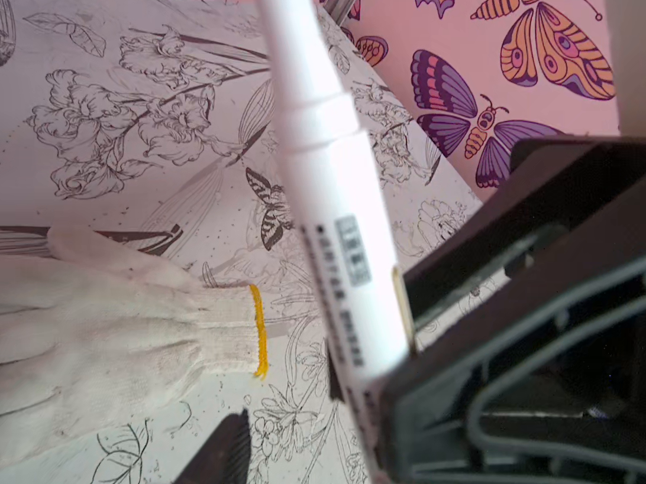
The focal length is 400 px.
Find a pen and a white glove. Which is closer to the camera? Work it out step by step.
Pen: pixel (325, 158), depth ≈ 5.3 cm
White glove: pixel (22, 380), depth ≈ 22.7 cm
Compare the depths: 5.3 < 22.7
Answer: pen
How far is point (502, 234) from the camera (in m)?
0.089
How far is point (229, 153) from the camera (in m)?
0.415
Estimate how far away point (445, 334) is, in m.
0.067
